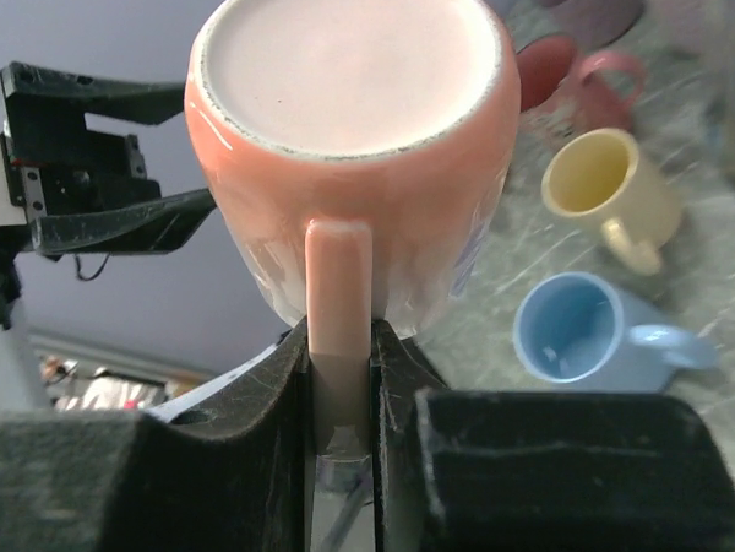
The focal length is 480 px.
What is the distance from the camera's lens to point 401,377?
0.314 feet

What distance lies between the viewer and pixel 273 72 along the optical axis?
4.33 inches

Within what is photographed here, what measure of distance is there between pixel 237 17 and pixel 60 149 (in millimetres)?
263

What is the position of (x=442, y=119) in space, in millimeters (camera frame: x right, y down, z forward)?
(16, -34, 103)

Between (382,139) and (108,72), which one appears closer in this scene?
(382,139)

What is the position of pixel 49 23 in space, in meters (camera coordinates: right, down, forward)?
(-0.376, -0.298, 0.558)

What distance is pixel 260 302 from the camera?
853 millimetres

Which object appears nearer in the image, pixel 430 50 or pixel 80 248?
pixel 430 50

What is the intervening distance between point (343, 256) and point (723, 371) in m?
0.380

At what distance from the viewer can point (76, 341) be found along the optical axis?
763 millimetres

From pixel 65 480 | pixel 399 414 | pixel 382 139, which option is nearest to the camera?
pixel 65 480

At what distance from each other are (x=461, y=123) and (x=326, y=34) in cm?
4.1

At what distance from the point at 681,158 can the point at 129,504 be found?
1.707 feet

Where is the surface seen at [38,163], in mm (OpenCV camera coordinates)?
(-211, -72, 304)

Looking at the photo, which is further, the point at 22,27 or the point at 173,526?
the point at 22,27

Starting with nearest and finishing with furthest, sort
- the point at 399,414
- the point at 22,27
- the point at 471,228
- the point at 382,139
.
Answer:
the point at 399,414, the point at 382,139, the point at 471,228, the point at 22,27

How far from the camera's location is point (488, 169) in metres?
0.112

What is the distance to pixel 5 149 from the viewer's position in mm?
298

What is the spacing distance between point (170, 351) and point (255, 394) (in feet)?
2.723

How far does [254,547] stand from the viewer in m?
0.073

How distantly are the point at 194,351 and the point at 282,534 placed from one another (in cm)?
82.4

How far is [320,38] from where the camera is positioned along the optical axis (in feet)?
0.374

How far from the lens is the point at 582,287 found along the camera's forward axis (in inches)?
15.91
